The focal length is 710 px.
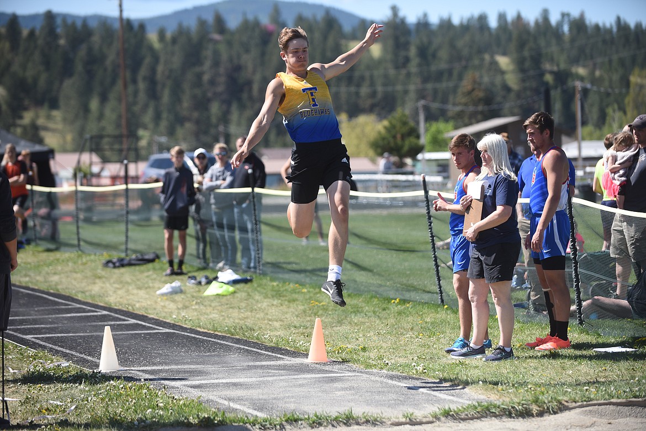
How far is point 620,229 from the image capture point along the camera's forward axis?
704cm

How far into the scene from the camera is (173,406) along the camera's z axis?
5125mm

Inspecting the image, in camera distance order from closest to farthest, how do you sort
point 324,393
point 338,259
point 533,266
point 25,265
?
point 324,393, point 338,259, point 533,266, point 25,265

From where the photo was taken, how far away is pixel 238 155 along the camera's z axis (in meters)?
5.95

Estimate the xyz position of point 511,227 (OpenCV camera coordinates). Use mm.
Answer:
(1733, 112, 6492)

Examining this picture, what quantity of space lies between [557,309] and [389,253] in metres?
3.68

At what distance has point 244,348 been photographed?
770 centimetres

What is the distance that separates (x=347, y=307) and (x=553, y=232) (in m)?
3.81

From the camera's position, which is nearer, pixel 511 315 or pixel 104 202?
pixel 511 315

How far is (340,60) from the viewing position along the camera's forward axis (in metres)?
6.96

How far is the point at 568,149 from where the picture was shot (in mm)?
72750

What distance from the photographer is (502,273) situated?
6.35 metres

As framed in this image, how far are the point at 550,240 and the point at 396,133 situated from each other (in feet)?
243

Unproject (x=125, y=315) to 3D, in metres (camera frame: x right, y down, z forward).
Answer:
(-2.82, 1.42, 10.05)

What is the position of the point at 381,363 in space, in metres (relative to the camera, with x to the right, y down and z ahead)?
(0.56, 1.40, 6.67)

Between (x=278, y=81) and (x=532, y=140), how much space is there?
253cm

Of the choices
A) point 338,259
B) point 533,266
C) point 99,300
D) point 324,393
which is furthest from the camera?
point 99,300

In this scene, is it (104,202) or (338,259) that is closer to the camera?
(338,259)

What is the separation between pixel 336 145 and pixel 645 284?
10.5 feet

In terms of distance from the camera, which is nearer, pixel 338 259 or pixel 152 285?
pixel 338 259

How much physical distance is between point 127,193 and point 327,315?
8102mm

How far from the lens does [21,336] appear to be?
27.8ft

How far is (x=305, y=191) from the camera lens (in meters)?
6.66
